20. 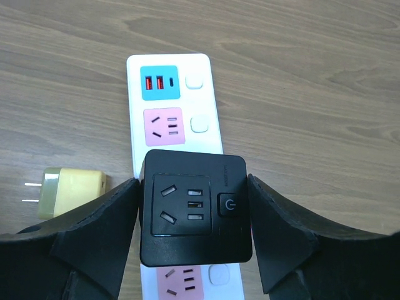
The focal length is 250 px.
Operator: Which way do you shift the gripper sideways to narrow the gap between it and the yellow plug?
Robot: Left
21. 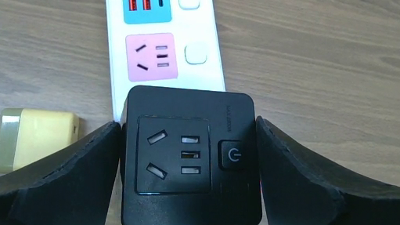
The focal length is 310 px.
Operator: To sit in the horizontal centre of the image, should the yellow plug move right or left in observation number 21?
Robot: Right
